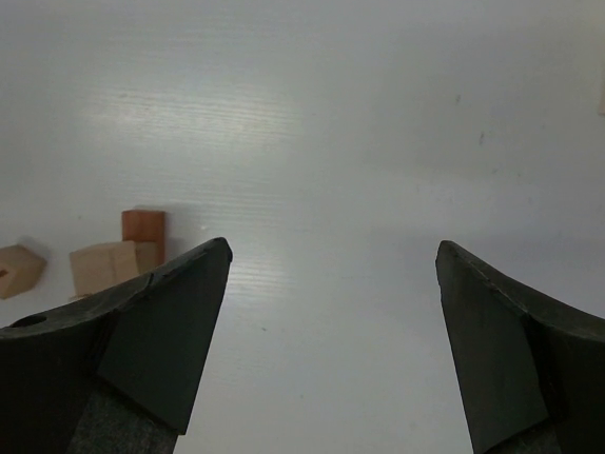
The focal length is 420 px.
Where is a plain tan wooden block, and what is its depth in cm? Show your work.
Position in the image: (22, 267)
Endpoints: (23, 247), (23, 291)
Apparent span = 291 - 247 = 44 px
Real span ≈ 3.7 cm
Distance = focal length * real span / apparent span = 420 * 3.7 / 44 = 35.3 cm
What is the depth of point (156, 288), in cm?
9.7
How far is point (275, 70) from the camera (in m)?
0.335
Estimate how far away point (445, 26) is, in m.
0.327
